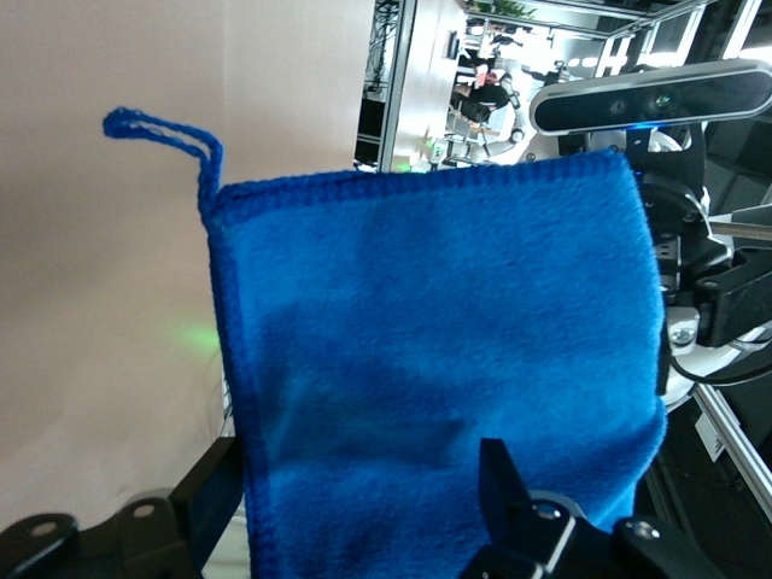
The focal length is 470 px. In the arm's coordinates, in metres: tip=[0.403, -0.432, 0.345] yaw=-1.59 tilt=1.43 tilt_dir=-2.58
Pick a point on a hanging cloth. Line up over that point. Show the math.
Hanging cloth: at (434, 339)
Going straight down, the gripper lands: left of the image
Offset right in the image ≈ 0.040 m
Offset up in the image ≈ 0.035 m
Image right, in the arm's axes = (cos(yaw), sin(yaw)) = (cos(-1.59), sin(-1.59)) = (-0.019, -1.000)
Image up, in the arm's axes = (-sin(yaw), cos(yaw)) = (1.000, -0.019)
Move = offset right * image right + offset up * image up = 0.040 * (-0.019, -1.000) + 0.035 * (1.000, -0.019) = (0.034, -0.041) m
Goal = tip + move = (0.403, -0.432) + (0.034, -0.041) = (0.437, -0.473) m
Distance to move = sqrt(0.034^2 + (-0.041)^2) = 0.053 m
Lined up before the move (within 0.02 m)? 0.053 >= 0.02, so no
